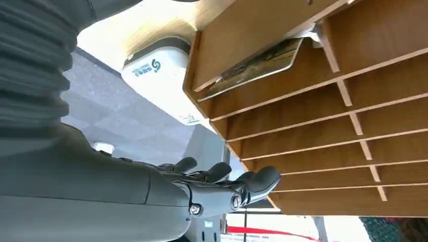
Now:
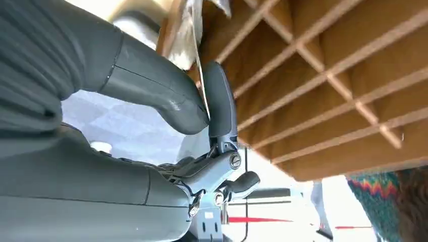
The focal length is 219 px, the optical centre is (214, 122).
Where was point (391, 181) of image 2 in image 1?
hidden
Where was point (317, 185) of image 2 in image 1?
hidden
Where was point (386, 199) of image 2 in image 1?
[391, 223]
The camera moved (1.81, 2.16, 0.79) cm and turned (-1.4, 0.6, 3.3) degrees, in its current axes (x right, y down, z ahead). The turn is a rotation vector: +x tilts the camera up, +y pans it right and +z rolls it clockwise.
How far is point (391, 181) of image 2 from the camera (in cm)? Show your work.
Match in image 1: hidden, so can't triangulate
Estimated depth ≈ 58.2 cm
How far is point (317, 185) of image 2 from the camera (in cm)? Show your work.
Match in image 1: hidden, so can't triangulate
Estimated depth ≈ 317.9 cm
